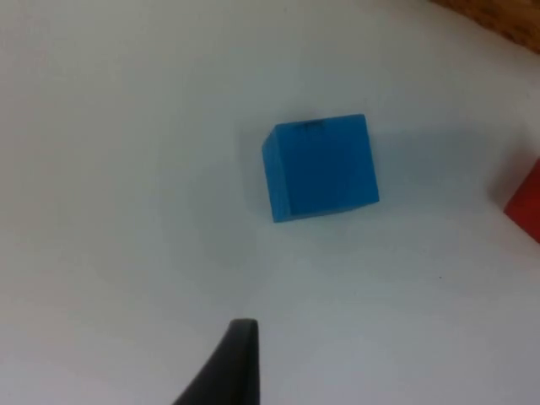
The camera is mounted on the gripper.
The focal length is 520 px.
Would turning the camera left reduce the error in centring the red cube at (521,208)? no
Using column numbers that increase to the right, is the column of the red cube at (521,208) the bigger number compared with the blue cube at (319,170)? yes
